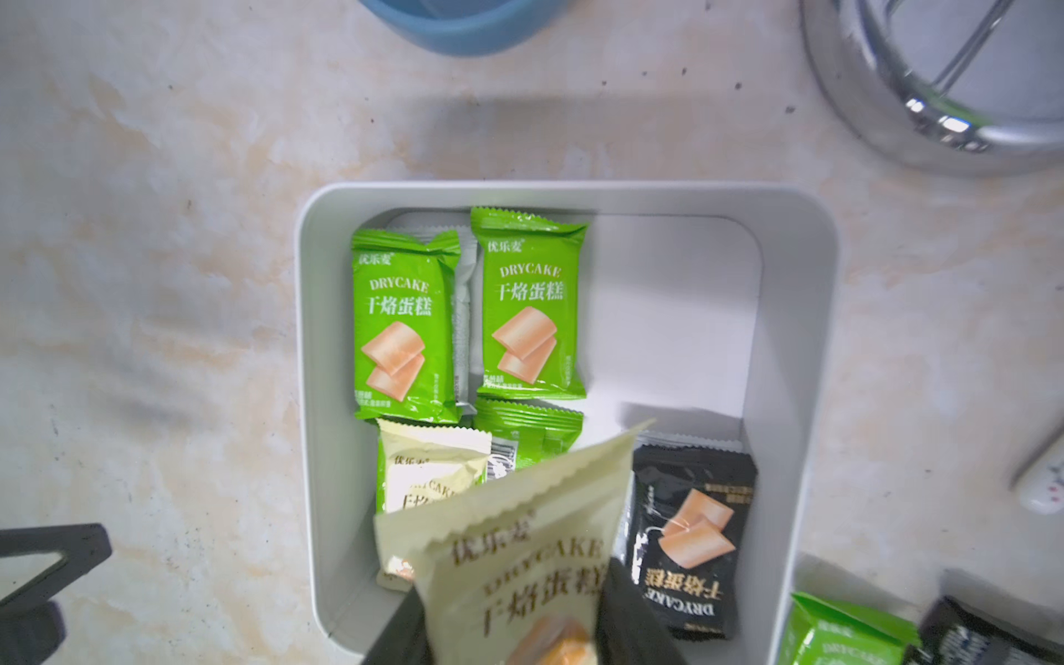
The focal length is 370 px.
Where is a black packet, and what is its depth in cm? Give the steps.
Location: (689, 597)
Opposite edges: (628, 539), (740, 546)
Size in pixels = √((740 − 628)² + (546 − 539)²) = 112 px
Actual size ≈ 4.4 cm
Distance = focal length × actual size / size in pixels = 370 × 4.4 / 112 = 14.5 cm
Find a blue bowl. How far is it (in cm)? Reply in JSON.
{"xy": [482, 33], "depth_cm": 13.2}
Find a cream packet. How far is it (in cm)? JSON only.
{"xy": [430, 460], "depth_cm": 17.1}
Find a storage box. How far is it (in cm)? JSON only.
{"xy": [707, 261], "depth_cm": 16.8}
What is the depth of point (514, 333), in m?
0.164
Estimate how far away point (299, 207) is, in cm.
19.9
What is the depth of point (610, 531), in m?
0.069
